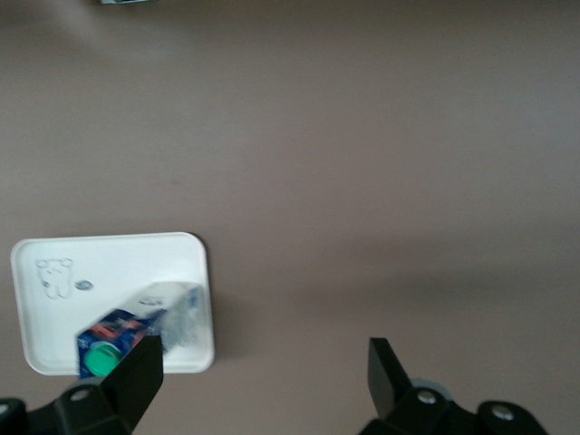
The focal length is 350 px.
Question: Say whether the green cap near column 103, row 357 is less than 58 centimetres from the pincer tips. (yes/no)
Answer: Yes

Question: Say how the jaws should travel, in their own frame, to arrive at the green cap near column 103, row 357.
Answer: Left by 17.6 centimetres, down by 10.0 centimetres and forward by 17.5 centimetres

